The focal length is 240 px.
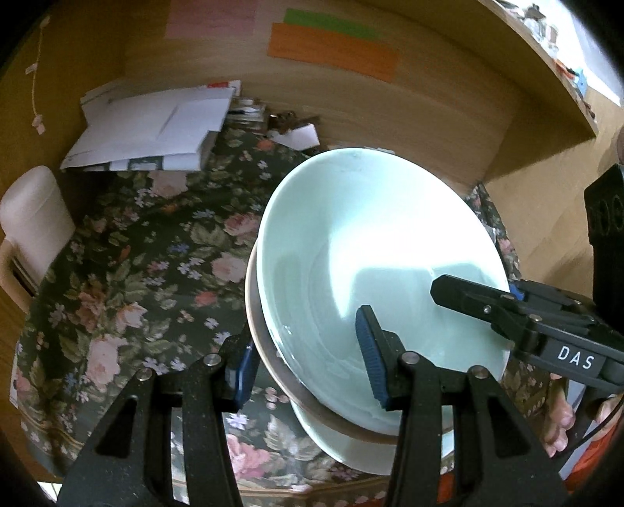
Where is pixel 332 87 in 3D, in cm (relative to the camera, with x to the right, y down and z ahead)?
(3.4, -26.7, 32.3)

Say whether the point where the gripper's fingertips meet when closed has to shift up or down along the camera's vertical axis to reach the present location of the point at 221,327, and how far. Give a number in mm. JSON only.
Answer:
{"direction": "down", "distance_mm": 33}

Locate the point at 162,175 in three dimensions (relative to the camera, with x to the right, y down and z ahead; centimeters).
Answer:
(-18.0, -9.2, 23.8)

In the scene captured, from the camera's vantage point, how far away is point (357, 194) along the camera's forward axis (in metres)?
0.140

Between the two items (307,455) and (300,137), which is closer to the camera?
(307,455)

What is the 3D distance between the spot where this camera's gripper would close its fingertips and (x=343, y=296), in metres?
0.020

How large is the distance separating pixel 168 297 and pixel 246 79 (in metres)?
0.334

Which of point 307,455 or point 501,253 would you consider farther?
point 501,253

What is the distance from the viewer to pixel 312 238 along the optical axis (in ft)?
0.424

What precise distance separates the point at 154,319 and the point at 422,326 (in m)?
0.223

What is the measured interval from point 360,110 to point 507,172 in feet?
1.172

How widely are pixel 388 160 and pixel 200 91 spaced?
0.257m

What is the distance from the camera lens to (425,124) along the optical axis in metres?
0.373

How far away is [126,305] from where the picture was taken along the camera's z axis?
0.180 metres

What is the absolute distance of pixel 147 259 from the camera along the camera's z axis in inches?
8.83

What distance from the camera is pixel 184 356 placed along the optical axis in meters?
0.167

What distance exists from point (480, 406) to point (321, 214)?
117mm

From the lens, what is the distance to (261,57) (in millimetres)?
273

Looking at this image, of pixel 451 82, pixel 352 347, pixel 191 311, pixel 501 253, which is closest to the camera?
pixel 352 347

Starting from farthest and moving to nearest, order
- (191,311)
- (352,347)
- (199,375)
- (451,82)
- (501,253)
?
(501,253) > (451,82) > (191,311) > (352,347) > (199,375)

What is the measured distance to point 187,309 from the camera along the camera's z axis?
0.199 metres

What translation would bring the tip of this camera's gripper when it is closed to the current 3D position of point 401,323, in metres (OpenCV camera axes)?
(0.056, 0.010, 0.007)

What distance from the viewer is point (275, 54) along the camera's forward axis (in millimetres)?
272

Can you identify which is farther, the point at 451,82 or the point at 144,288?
the point at 451,82

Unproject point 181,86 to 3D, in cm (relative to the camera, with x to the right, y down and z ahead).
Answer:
(-21.5, -27.2, 28.1)

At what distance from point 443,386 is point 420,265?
101 millimetres

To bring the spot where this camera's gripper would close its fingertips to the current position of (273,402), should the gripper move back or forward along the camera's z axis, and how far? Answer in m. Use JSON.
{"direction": "forward", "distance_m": 0.027}
